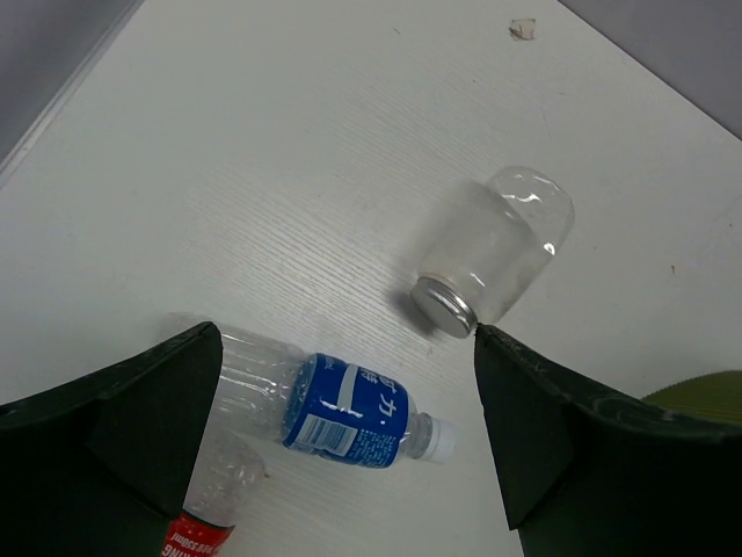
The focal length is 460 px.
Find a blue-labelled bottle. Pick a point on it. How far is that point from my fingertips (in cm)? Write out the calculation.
Where the fingertips would meet: pixel (345, 334), depth ≈ 14.9 cm
Blue-labelled bottle: pixel (320, 405), depth ≈ 27.3 cm
Forward = object depth − fingertip depth = 27.3 − 14.9 = 12.4 cm
Right of the fingertips ≈ -2.0 cm
Down from the fingertips ≈ 5.7 cm
Distance = √(forward² + right² + down²) = √(12.4² + (-2.0)² + 5.7²) = 13.8 cm
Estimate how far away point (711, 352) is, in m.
0.428
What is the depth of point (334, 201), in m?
0.355
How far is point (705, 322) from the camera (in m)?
0.430
